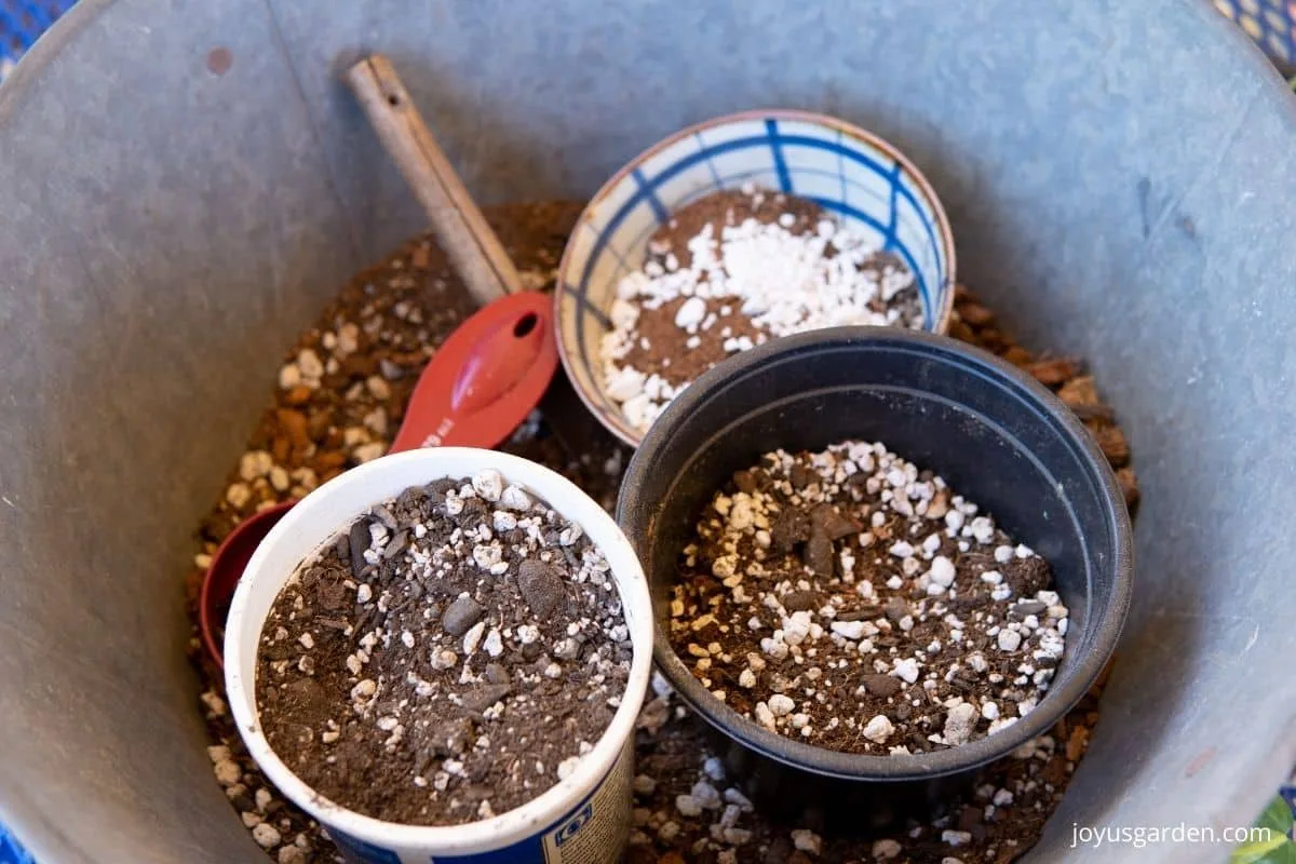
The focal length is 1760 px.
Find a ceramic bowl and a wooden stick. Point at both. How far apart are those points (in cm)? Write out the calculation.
Ceramic bowl: at (738, 164), depth ~ 60.1 cm
Wooden stick: at (434, 181), depth ~ 58.0 cm
Gap across the image ~ 10.1 cm
Depth gap = 60.1 - 58.0 = 2.1 cm
Distance = sqrt(gap across the image**2 + depth gap**2) = sqrt(10.1**2 + 2.1**2) = 10.3 cm
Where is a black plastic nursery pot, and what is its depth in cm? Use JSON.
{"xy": [928, 433], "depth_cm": 53.5}
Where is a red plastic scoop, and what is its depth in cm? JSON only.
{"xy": [432, 419], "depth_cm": 57.8}
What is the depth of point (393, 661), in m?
0.46
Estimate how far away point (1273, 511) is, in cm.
47.6
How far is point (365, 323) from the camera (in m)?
0.62
